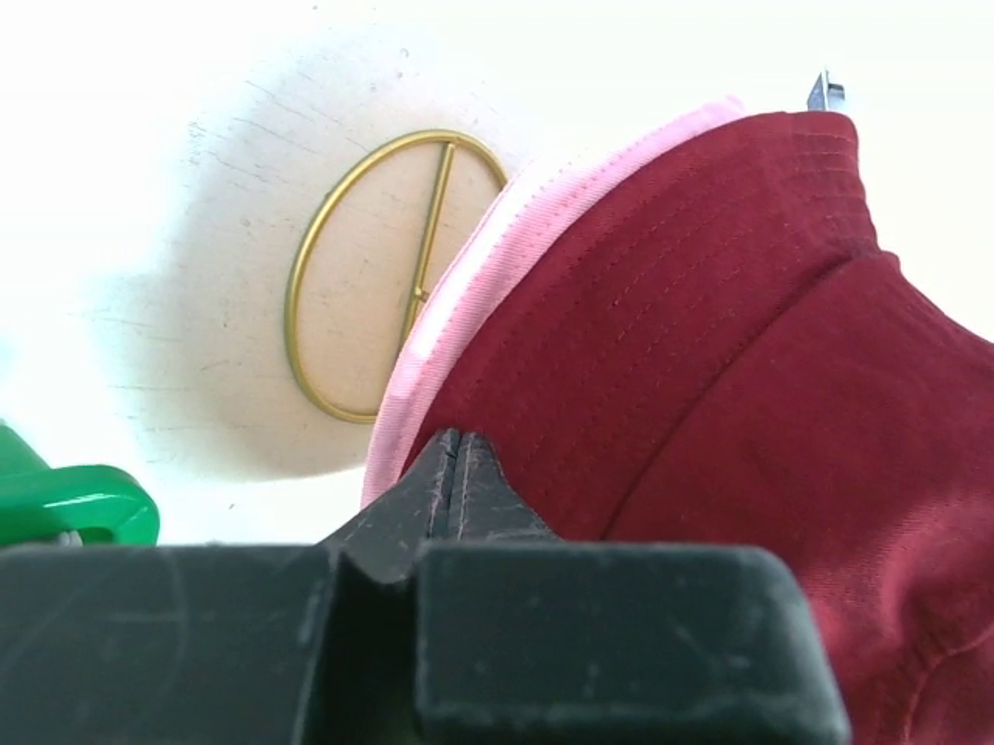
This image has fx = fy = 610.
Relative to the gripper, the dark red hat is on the right.
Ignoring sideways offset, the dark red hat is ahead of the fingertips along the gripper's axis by 0.7 cm.
